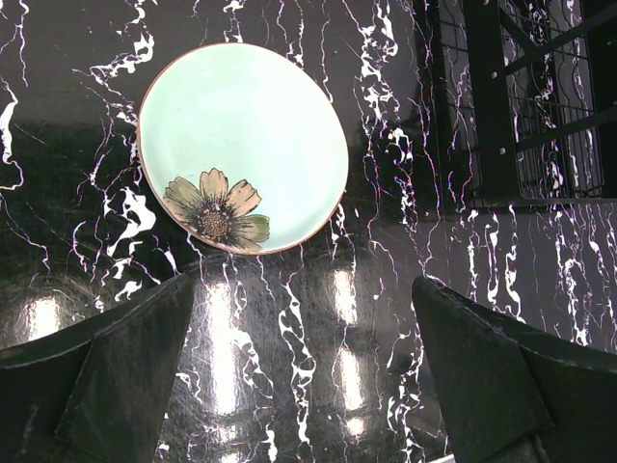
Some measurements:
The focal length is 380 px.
| the teal plate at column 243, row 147 distance from fingertips | 0.240 m. |
